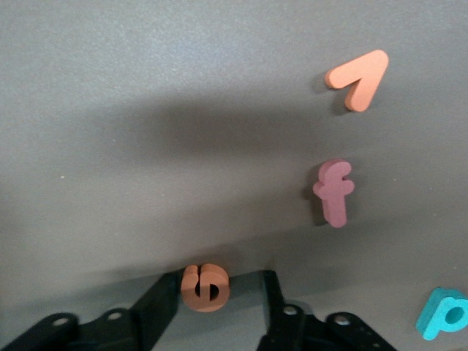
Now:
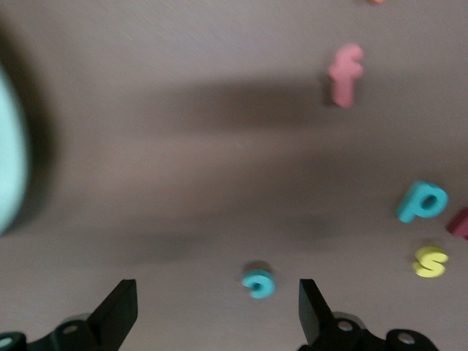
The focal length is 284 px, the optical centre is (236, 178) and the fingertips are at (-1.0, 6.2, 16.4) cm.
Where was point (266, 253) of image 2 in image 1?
out of view
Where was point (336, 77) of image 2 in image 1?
[325, 196]
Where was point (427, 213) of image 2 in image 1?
[453, 327]
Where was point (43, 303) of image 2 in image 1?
out of view
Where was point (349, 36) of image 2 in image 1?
[333, 149]
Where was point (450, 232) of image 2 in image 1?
out of view
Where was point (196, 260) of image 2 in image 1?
out of view
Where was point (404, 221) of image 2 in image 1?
[428, 338]
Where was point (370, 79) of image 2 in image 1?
[363, 192]
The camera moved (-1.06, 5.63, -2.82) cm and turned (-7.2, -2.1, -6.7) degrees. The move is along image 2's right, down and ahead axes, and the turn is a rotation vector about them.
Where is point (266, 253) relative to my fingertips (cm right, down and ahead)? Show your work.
In image 1: out of view, so can't triangulate
Estimated depth ~ 22.2 cm
Right of the camera = (x - centre x) * depth / focal length = (266 - 236) * 22.2 / 284 = 2.3 cm
Down from the camera = (y - centre y) * depth / focal length = (253 - 178) * 22.2 / 284 = 5.9 cm
From the fingertips = (right, down, depth) - fingertips = (2.3, 5.9, 22.2) - (-1.0, 6.2, 16.4) = (3.3, -0.3, 5.8) cm
Would closing now pinch that exact spot? no
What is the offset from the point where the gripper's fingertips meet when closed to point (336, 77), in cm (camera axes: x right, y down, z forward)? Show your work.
In image 1: (325, 196)
Lens distortion: small
With the camera's turn undone = (325, 196) rotated by (7.2, 2.1, 6.7) degrees = (336, 171)
Parallax in y = 171 - 77 = 94 px
Pixels from centre = 171 - 178 = -7 px
Depth = (focal length * move down - pixels from centre * move ahead) / parallax = (284 * 5.63 - (-7) * (-2.82)) / 94 = (1598.92 - 19.74) / 94 = 1579.18 / 94 = 16.8 cm
Right of the camera ~ 6.0 cm
Down from the camera ~ -6.1 cm
From the fingertips = (right, down, depth) - fingertips = (6.0, -6.1, 16.8) - (-1.0, 6.2, 16.4) = (7.0, -12.3, 0.4) cm
Would closing now pinch that exact spot? no
